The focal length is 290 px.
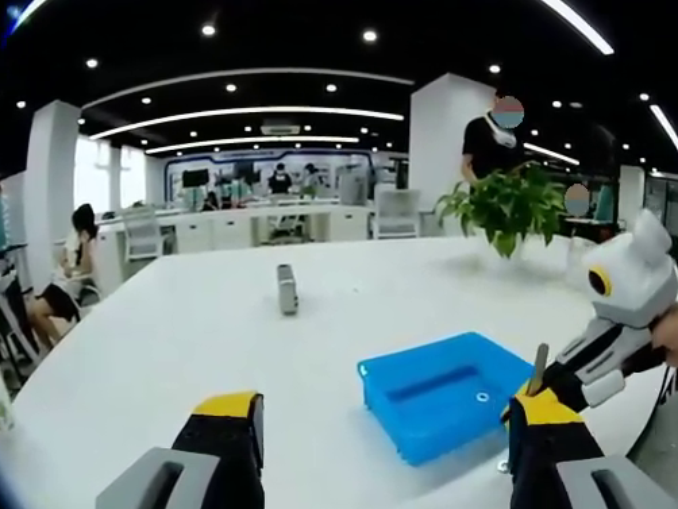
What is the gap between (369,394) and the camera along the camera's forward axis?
26.0cm

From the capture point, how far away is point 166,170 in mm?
5900

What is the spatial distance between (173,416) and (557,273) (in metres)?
0.999

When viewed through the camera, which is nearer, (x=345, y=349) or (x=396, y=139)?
(x=345, y=349)

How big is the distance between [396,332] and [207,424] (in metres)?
0.400

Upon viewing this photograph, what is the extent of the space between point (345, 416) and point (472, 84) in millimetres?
3745

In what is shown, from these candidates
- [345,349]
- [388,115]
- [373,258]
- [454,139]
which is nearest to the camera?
[345,349]

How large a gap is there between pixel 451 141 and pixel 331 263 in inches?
107.10

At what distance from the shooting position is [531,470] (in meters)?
0.051

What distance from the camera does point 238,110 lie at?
4524mm

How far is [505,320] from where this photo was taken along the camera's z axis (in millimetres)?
451

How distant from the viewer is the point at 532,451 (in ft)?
0.187

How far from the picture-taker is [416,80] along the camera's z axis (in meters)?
3.470

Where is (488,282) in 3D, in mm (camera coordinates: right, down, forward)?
(383, 74, 662)

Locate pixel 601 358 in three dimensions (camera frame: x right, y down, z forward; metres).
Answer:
(0.182, 0.076, 0.128)

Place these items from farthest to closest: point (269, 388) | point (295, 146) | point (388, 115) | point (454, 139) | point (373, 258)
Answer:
point (295, 146), point (388, 115), point (454, 139), point (373, 258), point (269, 388)

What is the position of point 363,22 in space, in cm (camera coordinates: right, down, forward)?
(12.5, -241.7, 224.4)

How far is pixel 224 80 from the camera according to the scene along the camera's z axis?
3.510 m

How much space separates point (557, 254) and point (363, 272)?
85.1 cm

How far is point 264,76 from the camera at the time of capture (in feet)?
11.864

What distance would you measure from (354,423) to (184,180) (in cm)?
569.4

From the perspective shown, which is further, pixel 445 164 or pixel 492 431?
pixel 445 164

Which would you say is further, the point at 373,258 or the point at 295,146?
the point at 295,146
